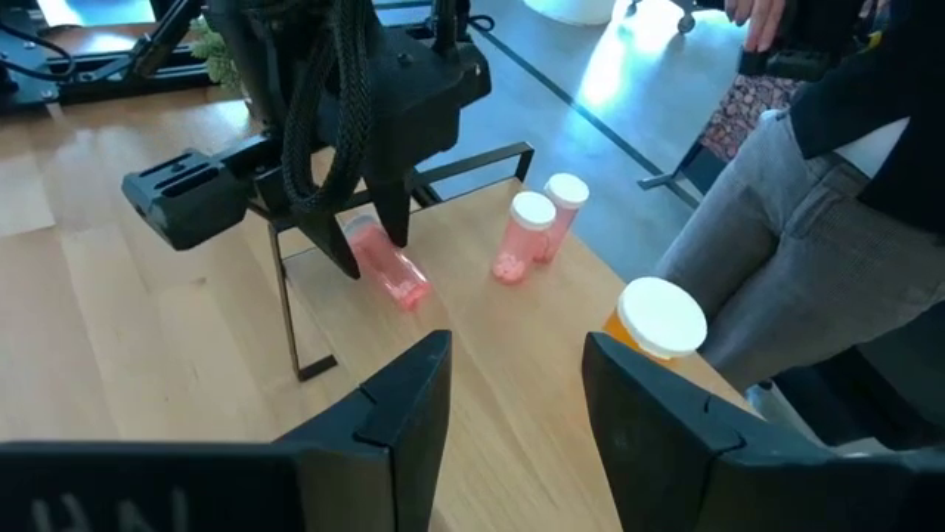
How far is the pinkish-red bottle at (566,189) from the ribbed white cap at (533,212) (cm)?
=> Roughly 3.1 centimeters in a straight line.
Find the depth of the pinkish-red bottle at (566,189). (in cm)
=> I'd say 30.8 centimeters.
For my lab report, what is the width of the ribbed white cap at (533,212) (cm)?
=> Looks like 2.8 centimeters.
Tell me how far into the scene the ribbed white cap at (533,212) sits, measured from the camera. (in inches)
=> It's about 11.6 inches away.
